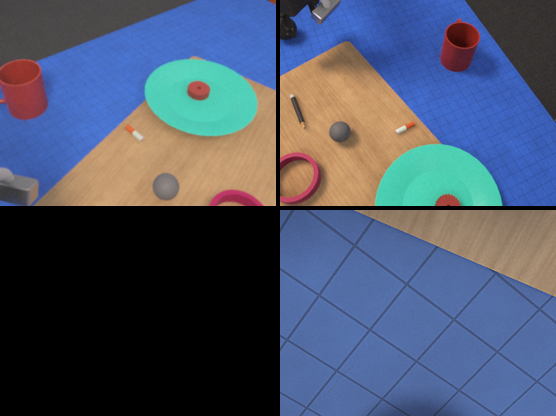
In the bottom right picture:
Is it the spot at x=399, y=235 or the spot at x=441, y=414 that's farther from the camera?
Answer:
the spot at x=441, y=414
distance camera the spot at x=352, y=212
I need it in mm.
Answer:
about 134 mm
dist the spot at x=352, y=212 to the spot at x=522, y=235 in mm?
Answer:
about 56 mm
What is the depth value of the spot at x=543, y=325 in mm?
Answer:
about 153 mm
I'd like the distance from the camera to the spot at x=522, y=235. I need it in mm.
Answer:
about 138 mm
